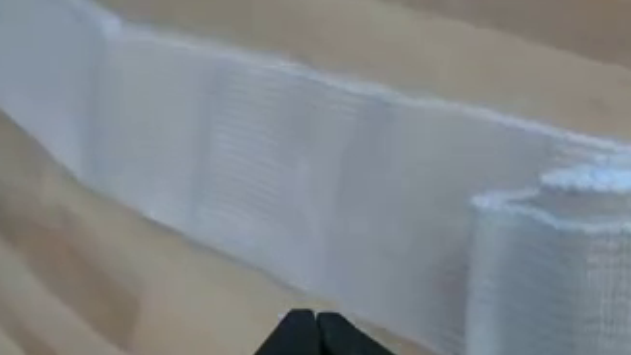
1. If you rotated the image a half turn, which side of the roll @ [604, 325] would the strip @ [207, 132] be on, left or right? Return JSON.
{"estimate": "right"}
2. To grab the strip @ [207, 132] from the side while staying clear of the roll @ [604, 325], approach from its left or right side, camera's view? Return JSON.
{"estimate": "left"}
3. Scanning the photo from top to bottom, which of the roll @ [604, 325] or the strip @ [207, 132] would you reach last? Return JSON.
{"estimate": "the roll"}
